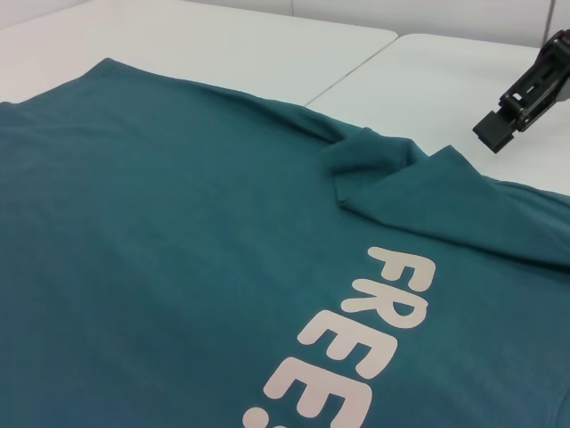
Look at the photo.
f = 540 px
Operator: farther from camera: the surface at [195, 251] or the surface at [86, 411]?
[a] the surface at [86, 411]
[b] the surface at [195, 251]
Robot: [b] the surface at [195, 251]
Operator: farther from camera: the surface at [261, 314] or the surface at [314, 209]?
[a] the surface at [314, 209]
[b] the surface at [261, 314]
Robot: [a] the surface at [314, 209]
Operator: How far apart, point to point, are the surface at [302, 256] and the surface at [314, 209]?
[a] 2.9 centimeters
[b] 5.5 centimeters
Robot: [b] 5.5 centimeters
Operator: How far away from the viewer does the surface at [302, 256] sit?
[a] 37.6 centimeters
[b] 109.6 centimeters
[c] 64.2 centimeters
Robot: [a] 37.6 centimeters
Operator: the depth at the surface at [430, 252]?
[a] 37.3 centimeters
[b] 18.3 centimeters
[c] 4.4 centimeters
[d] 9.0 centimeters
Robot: [a] 37.3 centimeters
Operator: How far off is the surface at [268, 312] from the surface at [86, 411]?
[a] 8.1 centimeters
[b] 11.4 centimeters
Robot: [b] 11.4 centimeters
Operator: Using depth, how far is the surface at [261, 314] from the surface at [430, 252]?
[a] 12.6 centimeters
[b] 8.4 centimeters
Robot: [a] 12.6 centimeters
